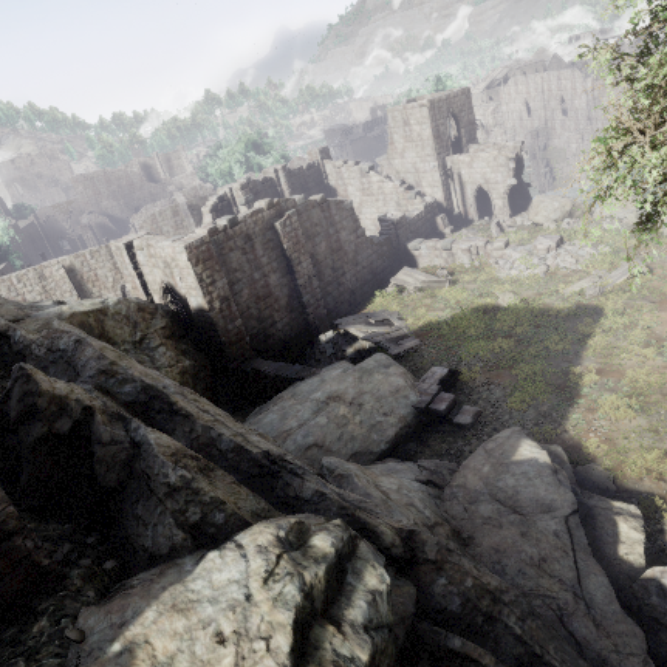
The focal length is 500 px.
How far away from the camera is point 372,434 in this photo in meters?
16.2

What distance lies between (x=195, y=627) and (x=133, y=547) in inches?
89.1

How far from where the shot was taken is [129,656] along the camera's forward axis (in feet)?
17.1

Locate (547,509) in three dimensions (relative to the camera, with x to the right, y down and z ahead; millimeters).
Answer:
(4527, 3678, 10325)

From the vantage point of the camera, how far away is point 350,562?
6082 millimetres

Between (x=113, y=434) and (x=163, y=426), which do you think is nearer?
(x=113, y=434)

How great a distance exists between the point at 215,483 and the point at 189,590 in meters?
1.86

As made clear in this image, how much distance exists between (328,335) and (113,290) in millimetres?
23459

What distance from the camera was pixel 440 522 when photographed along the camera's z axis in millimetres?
10167

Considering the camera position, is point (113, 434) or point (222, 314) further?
point (222, 314)

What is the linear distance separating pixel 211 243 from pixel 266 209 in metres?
3.68

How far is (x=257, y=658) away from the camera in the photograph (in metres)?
4.74

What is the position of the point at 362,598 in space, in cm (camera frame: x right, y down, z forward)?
(35, 278, 550)

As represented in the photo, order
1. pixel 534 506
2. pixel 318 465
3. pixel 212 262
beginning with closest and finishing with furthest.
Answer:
pixel 534 506 → pixel 318 465 → pixel 212 262

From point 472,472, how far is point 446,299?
48.5ft

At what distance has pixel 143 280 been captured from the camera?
24293mm

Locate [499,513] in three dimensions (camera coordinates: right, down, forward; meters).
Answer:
(3.56, 3.78, 10.55)

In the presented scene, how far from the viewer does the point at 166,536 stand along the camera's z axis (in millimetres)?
6706

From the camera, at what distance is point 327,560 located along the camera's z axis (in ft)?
18.7

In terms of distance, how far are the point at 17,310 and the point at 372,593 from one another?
672 inches

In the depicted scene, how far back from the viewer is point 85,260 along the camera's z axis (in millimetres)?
39359

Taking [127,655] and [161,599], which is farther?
[161,599]

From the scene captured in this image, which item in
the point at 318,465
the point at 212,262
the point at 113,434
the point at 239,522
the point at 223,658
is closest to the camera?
the point at 223,658
